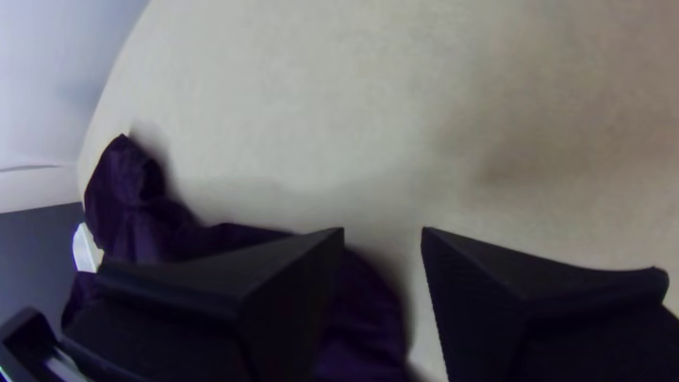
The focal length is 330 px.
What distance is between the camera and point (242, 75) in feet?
0.638

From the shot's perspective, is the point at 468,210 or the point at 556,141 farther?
the point at 468,210

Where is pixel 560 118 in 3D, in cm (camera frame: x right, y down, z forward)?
(8.5, -2.6, 10.2)

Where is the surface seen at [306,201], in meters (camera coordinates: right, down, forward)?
(-0.019, 0.006, 0.179)

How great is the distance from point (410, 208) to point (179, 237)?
17.0 cm

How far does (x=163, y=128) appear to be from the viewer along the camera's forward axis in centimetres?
26.6

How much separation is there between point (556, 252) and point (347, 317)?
10.5 centimetres

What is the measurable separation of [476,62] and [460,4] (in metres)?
0.028

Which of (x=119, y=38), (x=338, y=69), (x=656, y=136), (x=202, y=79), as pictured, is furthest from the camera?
(x=119, y=38)

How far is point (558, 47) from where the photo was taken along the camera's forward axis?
0.097 meters

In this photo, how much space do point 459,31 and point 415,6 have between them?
0.082 ft

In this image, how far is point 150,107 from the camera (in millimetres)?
281

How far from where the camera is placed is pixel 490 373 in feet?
0.168

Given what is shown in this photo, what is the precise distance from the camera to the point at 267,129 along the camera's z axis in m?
0.187

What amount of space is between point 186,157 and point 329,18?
6.50 inches

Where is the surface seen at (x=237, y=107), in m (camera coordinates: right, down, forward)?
(-0.068, -0.052, 0.201)

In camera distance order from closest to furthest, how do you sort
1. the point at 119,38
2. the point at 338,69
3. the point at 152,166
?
the point at 338,69 < the point at 152,166 < the point at 119,38

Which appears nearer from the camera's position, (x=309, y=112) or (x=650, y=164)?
(x=650, y=164)

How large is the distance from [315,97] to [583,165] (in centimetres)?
13.2

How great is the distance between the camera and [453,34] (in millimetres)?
120

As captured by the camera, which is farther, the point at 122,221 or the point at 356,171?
the point at 122,221

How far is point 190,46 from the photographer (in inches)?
9.00

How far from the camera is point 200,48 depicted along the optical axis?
0.722 feet
